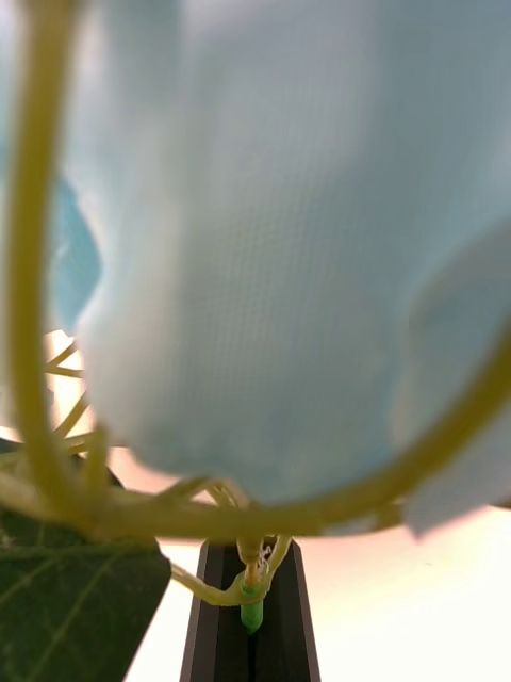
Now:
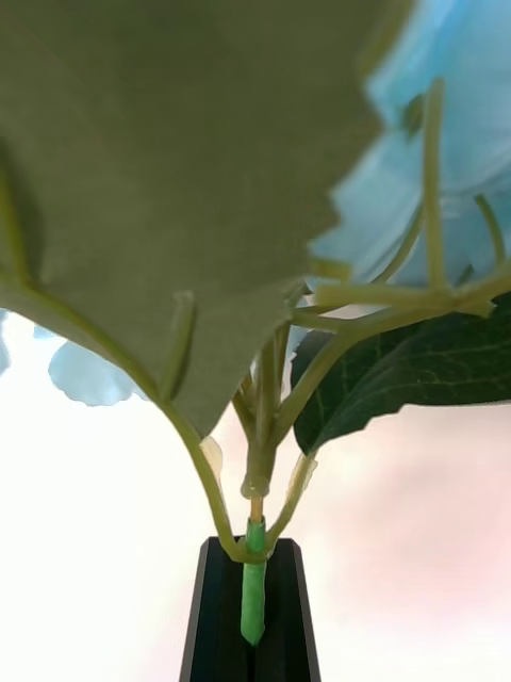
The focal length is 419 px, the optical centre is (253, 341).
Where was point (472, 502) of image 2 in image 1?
out of view
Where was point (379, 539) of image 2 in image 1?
out of view
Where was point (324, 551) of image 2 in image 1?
out of view
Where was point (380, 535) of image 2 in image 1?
out of view
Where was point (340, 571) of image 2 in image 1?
out of view
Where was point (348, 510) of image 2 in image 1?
out of view
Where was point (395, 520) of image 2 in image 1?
out of view
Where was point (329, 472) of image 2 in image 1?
out of view
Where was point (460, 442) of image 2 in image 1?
out of view
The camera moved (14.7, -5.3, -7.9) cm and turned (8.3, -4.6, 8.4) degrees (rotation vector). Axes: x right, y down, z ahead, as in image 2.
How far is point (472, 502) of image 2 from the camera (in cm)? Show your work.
Match in image 1: out of view, so can't triangulate
Depth by eye ≈ 20.5 cm
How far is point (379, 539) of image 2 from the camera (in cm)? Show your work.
Match in image 1: out of view, so can't triangulate
Depth by eye ≈ 20.9 cm
